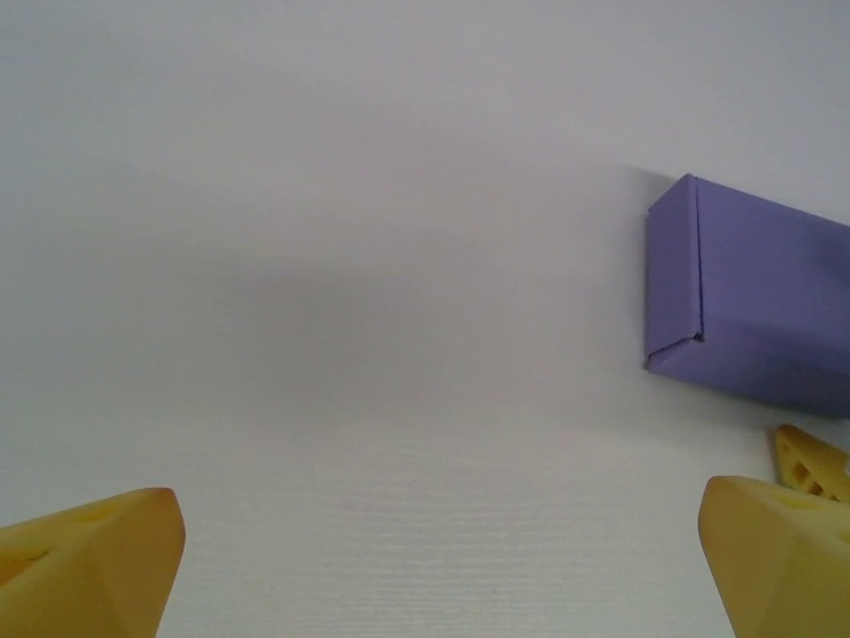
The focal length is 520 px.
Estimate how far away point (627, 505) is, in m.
0.268
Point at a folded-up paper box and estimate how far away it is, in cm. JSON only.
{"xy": [757, 299], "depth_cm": 26.0}
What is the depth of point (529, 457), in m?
0.263
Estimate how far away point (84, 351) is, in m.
0.226
